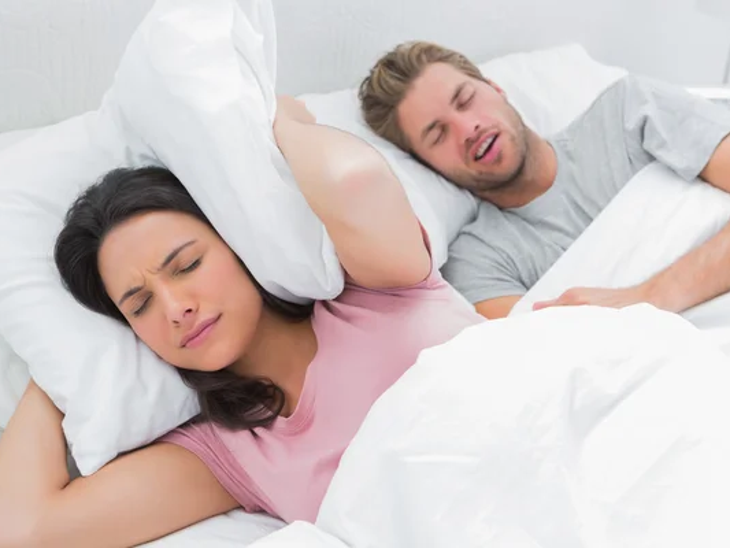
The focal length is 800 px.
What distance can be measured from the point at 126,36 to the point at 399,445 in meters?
0.84

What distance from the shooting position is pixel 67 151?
3.51 ft

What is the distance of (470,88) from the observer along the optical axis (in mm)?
1384

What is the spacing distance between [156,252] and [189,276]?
0.15 feet

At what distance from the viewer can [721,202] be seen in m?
1.22

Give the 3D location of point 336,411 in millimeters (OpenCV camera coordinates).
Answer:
(-33, 159, 929)

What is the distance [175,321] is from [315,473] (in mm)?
231

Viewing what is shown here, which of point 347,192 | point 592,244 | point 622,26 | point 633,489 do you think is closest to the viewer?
point 633,489

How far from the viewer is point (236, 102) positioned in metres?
0.92

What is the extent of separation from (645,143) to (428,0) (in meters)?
0.52

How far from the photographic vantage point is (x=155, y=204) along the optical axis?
0.94 meters

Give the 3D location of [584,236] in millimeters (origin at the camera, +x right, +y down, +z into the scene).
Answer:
(330, -57, 1202)

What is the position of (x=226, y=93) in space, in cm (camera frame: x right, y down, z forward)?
(-16, -21, 93)

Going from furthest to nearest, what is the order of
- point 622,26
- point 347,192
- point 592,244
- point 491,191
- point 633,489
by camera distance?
point 622,26 → point 491,191 → point 592,244 → point 347,192 → point 633,489

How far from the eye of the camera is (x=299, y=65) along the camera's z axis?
1442 millimetres

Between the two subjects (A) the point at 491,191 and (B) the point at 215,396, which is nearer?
(B) the point at 215,396

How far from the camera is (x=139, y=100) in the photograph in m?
0.97

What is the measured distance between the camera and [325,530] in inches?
29.5

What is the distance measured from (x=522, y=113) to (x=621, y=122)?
0.22 metres

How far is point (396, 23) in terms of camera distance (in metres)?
1.54

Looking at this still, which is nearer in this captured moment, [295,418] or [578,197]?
[295,418]

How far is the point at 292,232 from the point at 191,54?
0.25 m

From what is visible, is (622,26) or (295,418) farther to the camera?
(622,26)
